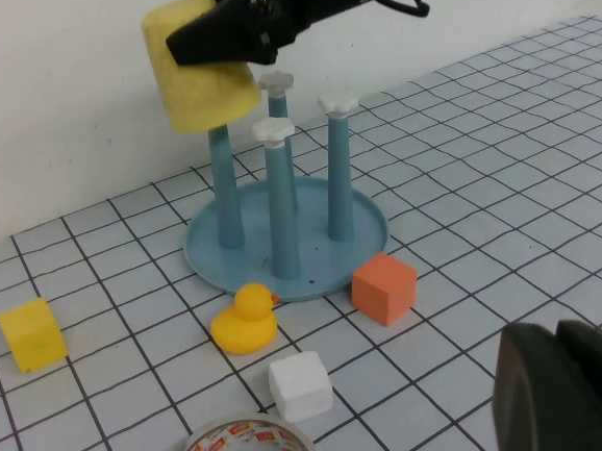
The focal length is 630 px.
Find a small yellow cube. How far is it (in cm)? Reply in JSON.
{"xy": [30, 328], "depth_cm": 45.7}
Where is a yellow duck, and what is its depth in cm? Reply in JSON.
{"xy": [244, 328], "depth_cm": 46.4}
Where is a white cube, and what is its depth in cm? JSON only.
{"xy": [299, 382], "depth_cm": 41.0}
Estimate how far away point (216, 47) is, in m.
0.414
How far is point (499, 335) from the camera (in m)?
0.477
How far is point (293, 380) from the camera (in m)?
0.411
